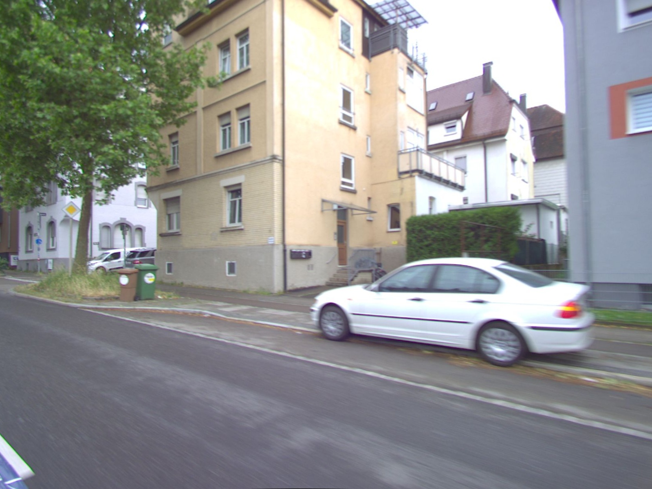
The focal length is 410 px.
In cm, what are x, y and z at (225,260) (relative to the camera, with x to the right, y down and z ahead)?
(-434, 68, 1732)

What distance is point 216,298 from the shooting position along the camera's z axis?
13.9 m

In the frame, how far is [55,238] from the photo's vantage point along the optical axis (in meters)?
31.1

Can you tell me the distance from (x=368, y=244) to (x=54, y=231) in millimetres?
25794

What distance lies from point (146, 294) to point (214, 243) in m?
6.30

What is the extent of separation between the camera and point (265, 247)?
15783mm

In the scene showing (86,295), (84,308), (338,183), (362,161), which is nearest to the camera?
(84,308)

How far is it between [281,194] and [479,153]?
19379mm

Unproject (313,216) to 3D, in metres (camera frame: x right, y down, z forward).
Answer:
(-0.54, -1.16, 17.53)

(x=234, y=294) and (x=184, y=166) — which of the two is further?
(x=184, y=166)

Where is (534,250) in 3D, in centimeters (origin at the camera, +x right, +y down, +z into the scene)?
(908, 23, 1833)

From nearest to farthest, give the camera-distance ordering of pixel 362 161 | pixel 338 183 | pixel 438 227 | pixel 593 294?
pixel 593 294, pixel 438 227, pixel 338 183, pixel 362 161

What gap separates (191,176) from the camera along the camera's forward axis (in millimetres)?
19269

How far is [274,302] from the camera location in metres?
13.2

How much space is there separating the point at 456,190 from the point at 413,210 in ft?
17.5

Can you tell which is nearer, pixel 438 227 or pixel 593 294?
pixel 593 294

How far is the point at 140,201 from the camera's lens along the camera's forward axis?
38416 mm

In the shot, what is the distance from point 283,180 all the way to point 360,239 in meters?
5.96

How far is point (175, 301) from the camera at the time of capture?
474 inches

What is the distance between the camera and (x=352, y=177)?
65.8 feet

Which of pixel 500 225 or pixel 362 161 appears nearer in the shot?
pixel 500 225

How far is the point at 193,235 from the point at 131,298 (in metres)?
7.78

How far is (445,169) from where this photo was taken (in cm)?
2238
